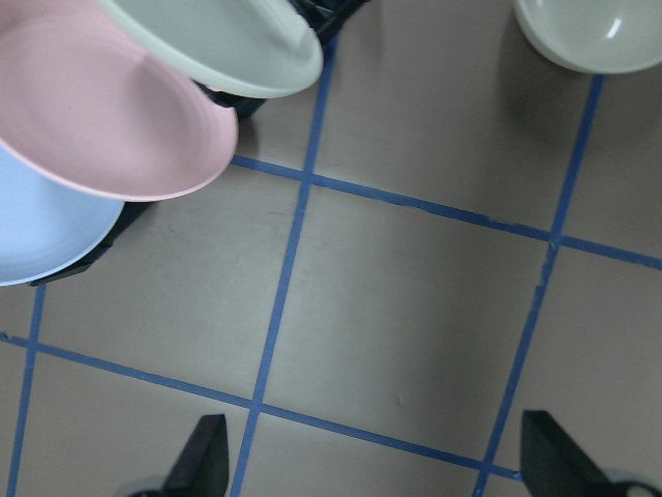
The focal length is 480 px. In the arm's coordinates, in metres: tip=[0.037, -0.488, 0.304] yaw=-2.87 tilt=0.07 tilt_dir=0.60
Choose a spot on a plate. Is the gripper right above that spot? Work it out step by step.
Plate: pixel (253, 49)
Going straight down, the gripper lands at: (368, 267)
Offset right in the image ≈ -0.087 m
Offset up in the image ≈ 0.183 m
Image right, in the arm's axes = (cos(yaw), sin(yaw)) = (cos(-2.87), sin(-2.87)) = (-0.963, -0.268)
Image up, in the arm's axes = (-sin(yaw), cos(yaw)) = (0.268, -0.963)
Move = offset right × image right + offset up × image up = -0.087 × (-0.963, -0.268) + 0.183 × (0.268, -0.963) = (0.133, -0.153) m
New position = tip + move = (0.037, -0.488) + (0.133, -0.153) = (0.170, -0.641) m
Length of the move = √(0.133² + (-0.153)²) = 0.203 m
Lined up (within 0.02 m)? 0.203 ≥ 0.02, so no
